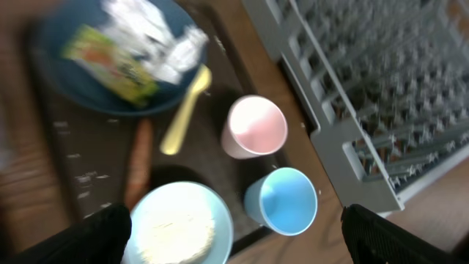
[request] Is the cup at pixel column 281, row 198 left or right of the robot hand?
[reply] Right.
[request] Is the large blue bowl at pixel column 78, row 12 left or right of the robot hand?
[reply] Left.
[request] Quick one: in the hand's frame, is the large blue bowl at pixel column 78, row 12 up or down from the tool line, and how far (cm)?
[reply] Up 7.8 cm.
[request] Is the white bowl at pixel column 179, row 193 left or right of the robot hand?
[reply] Left.
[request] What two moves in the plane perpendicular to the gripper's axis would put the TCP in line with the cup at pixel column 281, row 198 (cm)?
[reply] Right 6.5 cm, then down 16.6 cm.
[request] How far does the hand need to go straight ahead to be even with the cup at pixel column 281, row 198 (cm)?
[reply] Around 19.8 cm.
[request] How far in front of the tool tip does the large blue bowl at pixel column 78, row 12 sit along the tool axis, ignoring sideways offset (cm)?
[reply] Around 28.9 cm.
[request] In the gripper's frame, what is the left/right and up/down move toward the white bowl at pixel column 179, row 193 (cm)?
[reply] Left 7.1 cm, then down 12.9 cm.
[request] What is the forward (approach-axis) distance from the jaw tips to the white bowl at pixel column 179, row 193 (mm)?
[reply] Around 165 mm.
